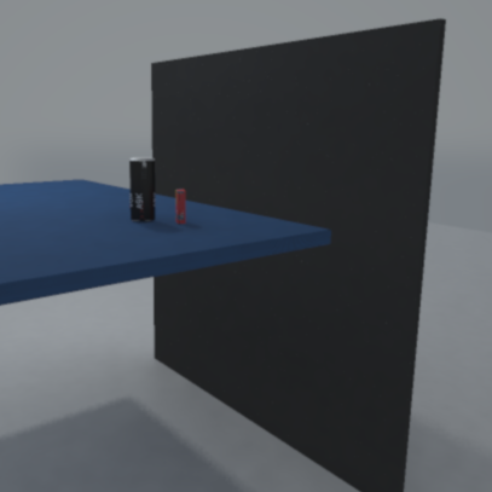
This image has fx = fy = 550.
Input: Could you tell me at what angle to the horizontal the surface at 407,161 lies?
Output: approx. 90 degrees
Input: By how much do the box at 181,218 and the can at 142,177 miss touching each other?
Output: approx. 44 mm
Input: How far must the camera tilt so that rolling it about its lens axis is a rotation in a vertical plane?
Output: approx. 13 degrees
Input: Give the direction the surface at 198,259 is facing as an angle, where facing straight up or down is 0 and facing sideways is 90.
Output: approx. 89 degrees
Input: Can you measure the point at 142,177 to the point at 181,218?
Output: approx. 118 mm
